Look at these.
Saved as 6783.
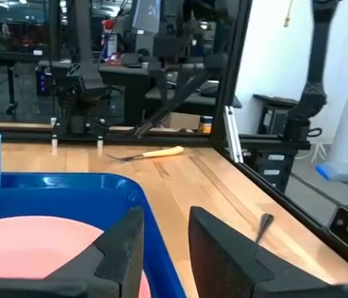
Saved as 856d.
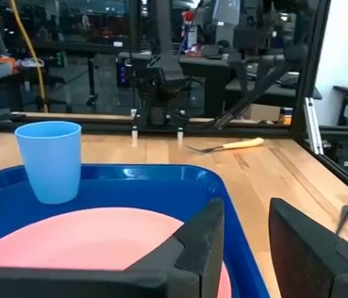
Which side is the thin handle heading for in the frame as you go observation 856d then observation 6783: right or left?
Left
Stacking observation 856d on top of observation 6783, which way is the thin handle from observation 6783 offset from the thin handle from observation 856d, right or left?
Left
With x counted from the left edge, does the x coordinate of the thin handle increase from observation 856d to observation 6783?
No
